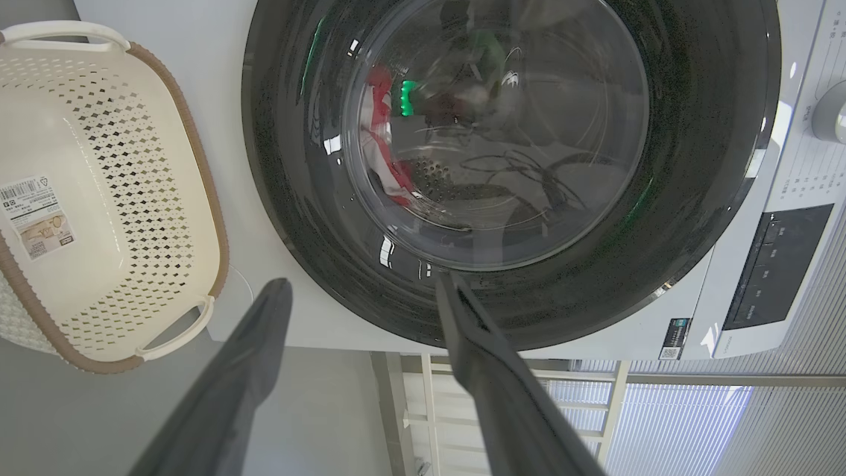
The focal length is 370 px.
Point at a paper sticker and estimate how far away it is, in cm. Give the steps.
Location: (38, 219)
Opposite edges: (19, 181), (53, 250)
Span in the image = √((53 - 19)² + (250 - 181)²) = 77 px
Physical span ≈ 7.3 cm
Distance from the camera = focal length · physical span / span in the image = 370 · 7.3 / 77 = 35.1 cm
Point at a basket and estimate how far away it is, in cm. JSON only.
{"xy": [55, 178], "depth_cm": 37.2}
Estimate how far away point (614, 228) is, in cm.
34.3
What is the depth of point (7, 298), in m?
0.25
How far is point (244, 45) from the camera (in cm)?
35.6
